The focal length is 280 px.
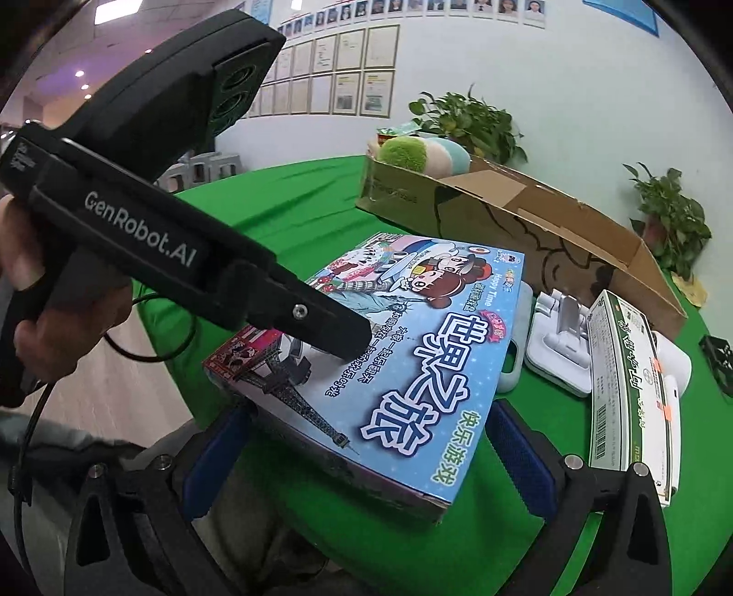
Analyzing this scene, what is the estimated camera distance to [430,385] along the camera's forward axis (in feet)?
0.34

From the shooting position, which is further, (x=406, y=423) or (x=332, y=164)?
(x=332, y=164)

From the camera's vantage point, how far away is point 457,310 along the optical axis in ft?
0.45

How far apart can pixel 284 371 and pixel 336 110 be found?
84.64 inches

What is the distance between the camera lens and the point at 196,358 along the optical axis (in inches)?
6.56

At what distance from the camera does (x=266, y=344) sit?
0.13 m

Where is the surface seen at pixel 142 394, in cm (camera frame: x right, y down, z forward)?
(-90.2, 31.0, 84.7)

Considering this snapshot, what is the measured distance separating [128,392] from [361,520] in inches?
49.31

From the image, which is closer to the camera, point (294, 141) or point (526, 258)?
point (526, 258)

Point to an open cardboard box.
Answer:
(527, 220)

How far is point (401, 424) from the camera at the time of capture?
9.2 centimetres

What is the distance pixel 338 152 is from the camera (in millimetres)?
1792

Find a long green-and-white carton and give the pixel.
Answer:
(628, 381)

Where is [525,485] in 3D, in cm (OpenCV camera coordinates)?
(5.4, 5.6, 7.2)

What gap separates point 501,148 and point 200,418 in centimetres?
139.2

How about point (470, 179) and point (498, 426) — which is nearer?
point (498, 426)

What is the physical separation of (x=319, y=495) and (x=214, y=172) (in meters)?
3.37

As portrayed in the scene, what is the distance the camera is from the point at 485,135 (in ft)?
2.90

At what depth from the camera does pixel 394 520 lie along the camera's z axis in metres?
0.11
